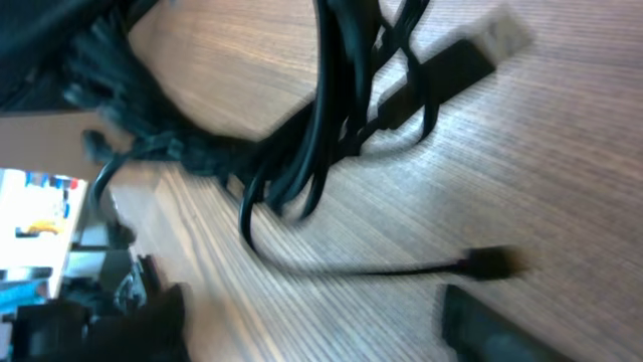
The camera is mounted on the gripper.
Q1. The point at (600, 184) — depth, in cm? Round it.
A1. Approx. 15 centimetres.

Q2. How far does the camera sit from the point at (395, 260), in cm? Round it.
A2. Approx. 21 centimetres.

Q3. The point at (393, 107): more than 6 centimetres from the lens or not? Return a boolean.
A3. True

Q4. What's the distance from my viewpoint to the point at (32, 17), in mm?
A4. Approx. 71 millimetres.

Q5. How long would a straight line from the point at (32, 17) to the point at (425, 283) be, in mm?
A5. Approx. 203 millimetres.

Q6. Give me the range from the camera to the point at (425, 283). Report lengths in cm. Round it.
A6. Approx. 20 centimetres.

